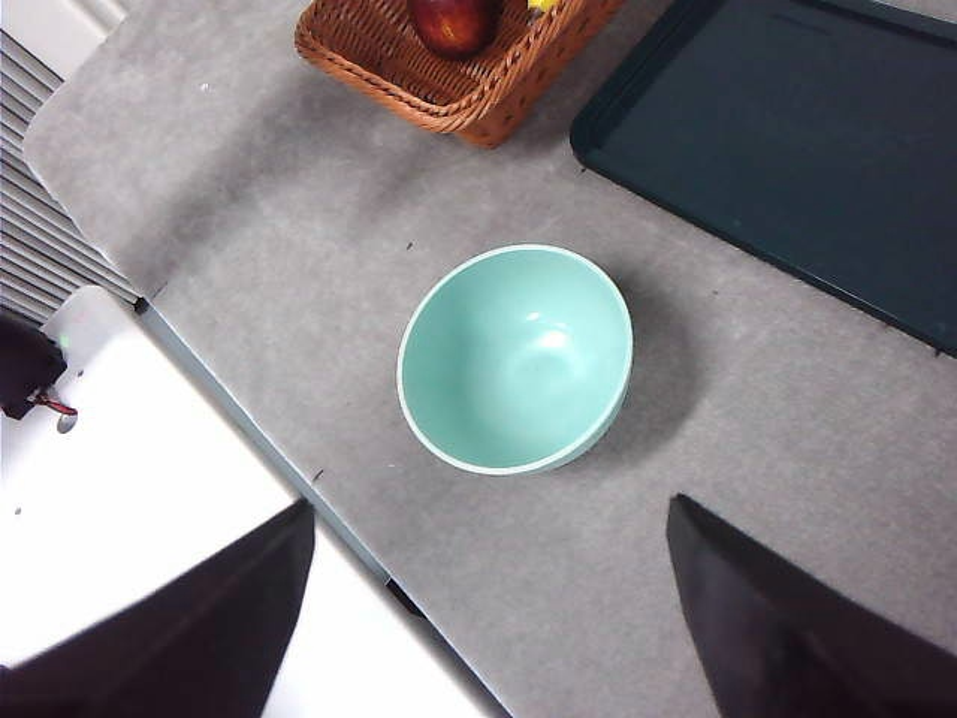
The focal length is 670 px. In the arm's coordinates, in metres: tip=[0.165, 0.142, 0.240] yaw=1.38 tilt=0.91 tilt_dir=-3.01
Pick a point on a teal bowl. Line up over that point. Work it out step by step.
Teal bowl: at (518, 361)
Spot straight below the gripper: (674, 631)
Gap right in the picture ≈ -0.067 m
Gap up in the picture ≈ 0.139 m
Picture right, in the arm's axes = (cos(yaw), sin(yaw)) = (cos(1.38), sin(1.38)) = (0.190, 0.982)
Picture up, in the arm's axes = (-sin(yaw), cos(yaw)) = (-0.982, 0.190)
Move = gap right × picture right + gap up × picture up = -0.067 × (0.190, 0.982) + 0.139 × (-0.982, 0.190) = (-0.149, -0.039) m
Target = tip + move = (0.165, 0.142) + (-0.149, -0.039) = (0.016, 0.103) m
Distance to move = √((-0.149)² + (-0.039)²) = 0.154 m
Lined up already (within 0.02 m)? 0.154 ≥ 0.02, so no
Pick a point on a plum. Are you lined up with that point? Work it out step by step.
Plum: at (455, 23)
Spot straight below the gripper: (674, 631)
Gap right in the picture ≈ -0.090 m
Gap up in the picture ≈ 0.371 m
Picture right, in the arm's axes = (cos(yaw), sin(yaw)) = (cos(1.38), sin(1.38)) = (0.190, 0.982)
Picture up, in the arm's axes = (-sin(yaw), cos(yaw)) = (-0.982, 0.190)
Move = gap right × picture right + gap up × picture up = -0.090 × (0.190, 0.982) + 0.371 × (-0.982, 0.190) = (-0.381, -0.018) m
Target = tip + move = (0.165, 0.142) + (-0.381, -0.018) = (-0.216, 0.124) m
Distance to move = √((-0.381)² + (-0.018)²) = 0.381 m
Lined up (within 0.02 m)? 0.381 ≥ 0.02, so no
